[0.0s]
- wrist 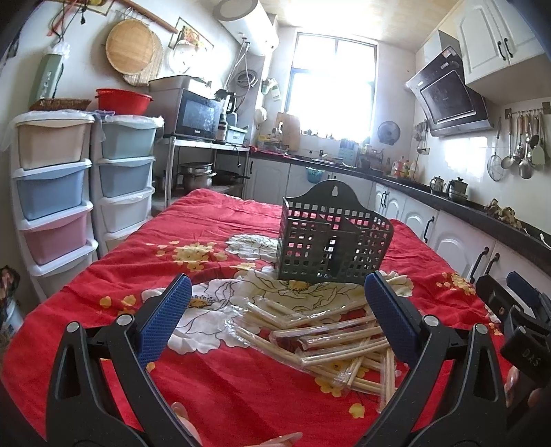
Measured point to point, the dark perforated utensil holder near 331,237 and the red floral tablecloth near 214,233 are 252 millimeters apart.
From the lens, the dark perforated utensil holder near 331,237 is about 298 millimeters away.
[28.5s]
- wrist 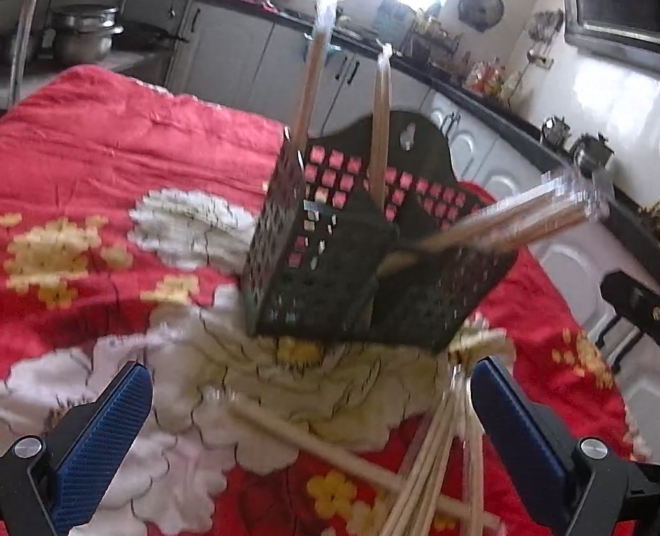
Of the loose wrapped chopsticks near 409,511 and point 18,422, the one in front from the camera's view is point 18,422.
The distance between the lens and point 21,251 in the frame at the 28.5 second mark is 203 millimeters.
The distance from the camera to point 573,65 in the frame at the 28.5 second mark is 1497 millimeters.
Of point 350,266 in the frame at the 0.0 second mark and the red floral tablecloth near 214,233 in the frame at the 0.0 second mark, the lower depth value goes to point 350,266 in the frame at the 0.0 second mark.
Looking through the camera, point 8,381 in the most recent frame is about 142 millimeters away.
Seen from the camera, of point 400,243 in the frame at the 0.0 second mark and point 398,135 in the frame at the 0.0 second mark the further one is point 398,135 in the frame at the 0.0 second mark.
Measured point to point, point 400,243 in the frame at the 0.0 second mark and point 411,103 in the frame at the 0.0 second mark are 2509 millimeters apart.
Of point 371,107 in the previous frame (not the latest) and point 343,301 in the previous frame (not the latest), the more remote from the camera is point 371,107 in the previous frame (not the latest).
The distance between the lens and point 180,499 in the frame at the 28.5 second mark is 152 millimeters.
